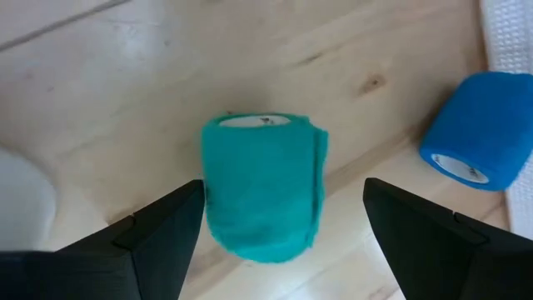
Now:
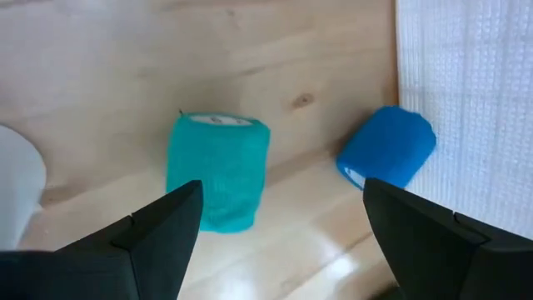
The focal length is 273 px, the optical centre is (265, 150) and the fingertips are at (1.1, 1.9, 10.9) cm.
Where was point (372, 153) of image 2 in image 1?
[465, 132]
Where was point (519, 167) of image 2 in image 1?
out of view
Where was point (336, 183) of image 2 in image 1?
[422, 174]
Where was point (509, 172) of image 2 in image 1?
out of view
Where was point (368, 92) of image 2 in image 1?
[449, 62]
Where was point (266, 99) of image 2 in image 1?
[330, 87]
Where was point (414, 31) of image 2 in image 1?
out of view
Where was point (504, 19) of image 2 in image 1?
out of view
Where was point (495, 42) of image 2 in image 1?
out of view
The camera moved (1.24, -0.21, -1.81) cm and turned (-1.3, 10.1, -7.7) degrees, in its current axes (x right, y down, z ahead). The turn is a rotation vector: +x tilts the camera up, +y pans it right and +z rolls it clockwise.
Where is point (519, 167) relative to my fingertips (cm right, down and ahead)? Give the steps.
Same point in image 1: out of view, so can't triangulate
Estimated depth ≈ 14.4 cm
Right of the camera ≈ 13.6 cm
Down from the camera ≈ 0.9 cm
From the fingertips = (right, down, depth) - fingertips = (13.6, 0.9, 14.4) - (1.1, 1.9, 10.9) = (12.5, -1.0, 3.5) cm
Would closing now pinch that exact spot? no
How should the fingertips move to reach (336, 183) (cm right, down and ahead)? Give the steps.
Same point in image 1: (422, 174)
Lens distortion: small, but the shift is too small to rely on once the turn is undone
Estimated depth ≈ 21.1 cm
Right of the camera = (x - centre x) · depth / focal length = (336 - 265) · 21.1 / 273 = 5.5 cm
Down from the camera = (y - centre y) · depth / focal length = (183 - 150) · 21.1 / 273 = 2.6 cm
From the fingertips = (right, down, depth) - fingertips = (5.5, 2.6, 21.1) - (1.1, 1.9, 10.9) = (4.4, 0.7, 10.2) cm
Would closing now pinch that exact spot? no
